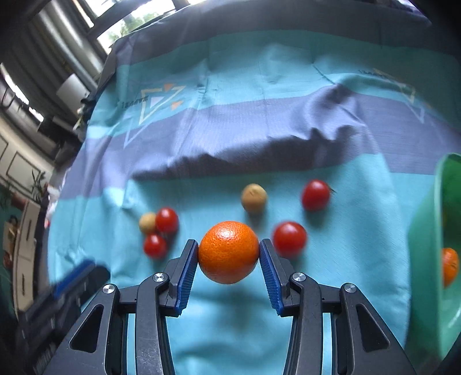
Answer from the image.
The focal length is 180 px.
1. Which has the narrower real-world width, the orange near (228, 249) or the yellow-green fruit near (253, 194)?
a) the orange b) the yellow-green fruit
b) the yellow-green fruit
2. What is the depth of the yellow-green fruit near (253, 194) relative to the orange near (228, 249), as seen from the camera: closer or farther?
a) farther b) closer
a) farther
